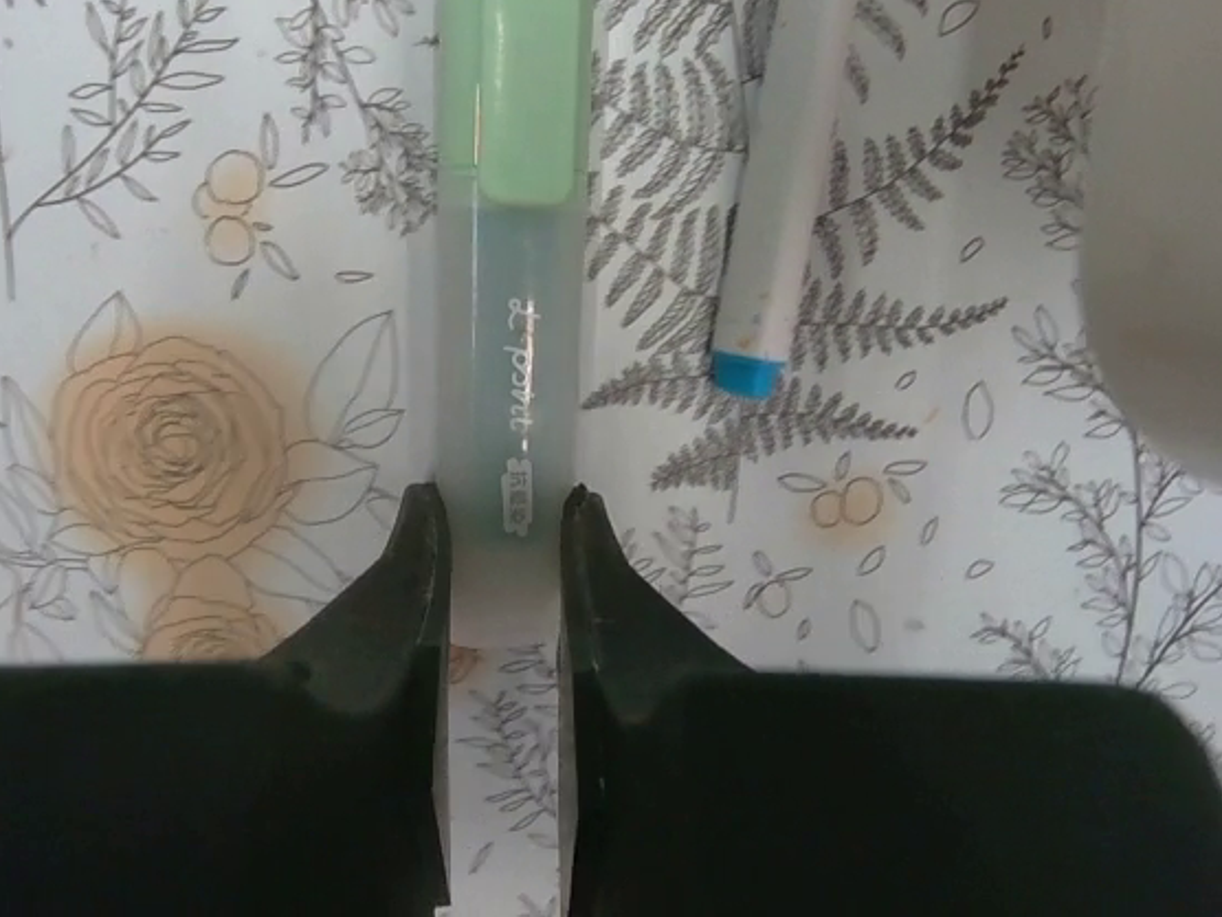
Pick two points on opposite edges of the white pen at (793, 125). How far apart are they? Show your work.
Physical span ≈ 1.2 cm
Endpoints: (759, 119), (830, 133)
Apparent span = √((830 − 759)² + (133 − 119)²) = 72 px
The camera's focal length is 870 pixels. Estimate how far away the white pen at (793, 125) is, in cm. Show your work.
Distance = focal length × physical span / apparent span = 870 × 1.2 / 72 = 14.5 cm
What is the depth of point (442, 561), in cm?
10.7
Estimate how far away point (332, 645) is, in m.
0.081
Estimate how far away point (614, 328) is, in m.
0.152
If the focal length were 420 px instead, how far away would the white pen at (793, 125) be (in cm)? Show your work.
Distance = focal length × physical span / apparent span = 420 × 1.2 / 72 = 7.0 cm
